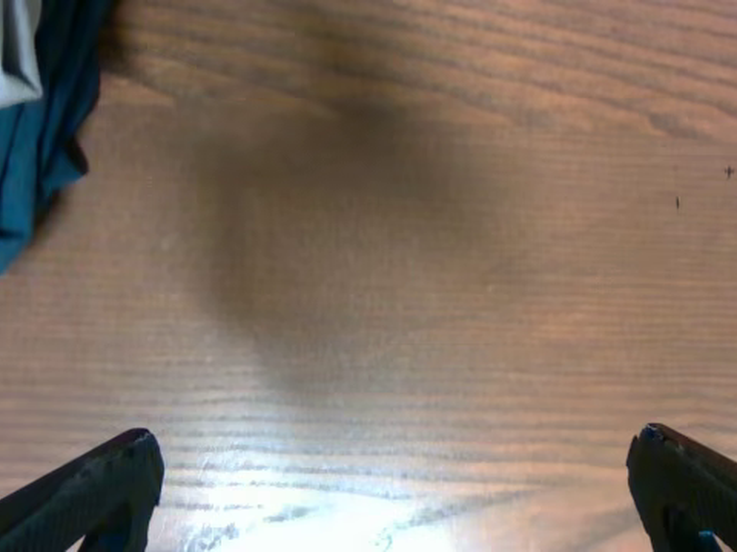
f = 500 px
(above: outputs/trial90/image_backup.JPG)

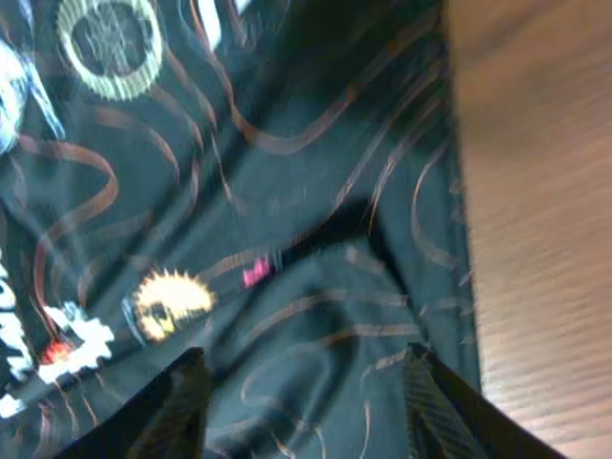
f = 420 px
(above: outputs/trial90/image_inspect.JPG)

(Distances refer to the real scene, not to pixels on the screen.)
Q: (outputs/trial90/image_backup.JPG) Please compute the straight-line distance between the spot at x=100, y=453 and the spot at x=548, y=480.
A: 21.7 centimetres
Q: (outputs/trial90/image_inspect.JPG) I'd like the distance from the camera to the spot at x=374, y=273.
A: 16.9 centimetres
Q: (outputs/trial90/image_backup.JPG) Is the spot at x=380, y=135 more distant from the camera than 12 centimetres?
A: yes
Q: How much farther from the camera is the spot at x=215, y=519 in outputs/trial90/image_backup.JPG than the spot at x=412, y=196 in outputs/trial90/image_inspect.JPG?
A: 6.0 centimetres
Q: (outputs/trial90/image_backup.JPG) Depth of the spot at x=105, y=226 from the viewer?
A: 22.3 centimetres
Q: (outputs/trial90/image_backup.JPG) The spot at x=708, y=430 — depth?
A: 25.0 centimetres
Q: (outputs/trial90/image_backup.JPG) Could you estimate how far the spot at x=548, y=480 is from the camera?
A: 23.8 centimetres
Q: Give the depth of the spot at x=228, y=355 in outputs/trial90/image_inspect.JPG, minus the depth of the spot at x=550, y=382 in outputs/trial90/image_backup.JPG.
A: -5.6 centimetres
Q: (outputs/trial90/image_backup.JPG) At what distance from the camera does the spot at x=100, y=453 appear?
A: 8.1 centimetres
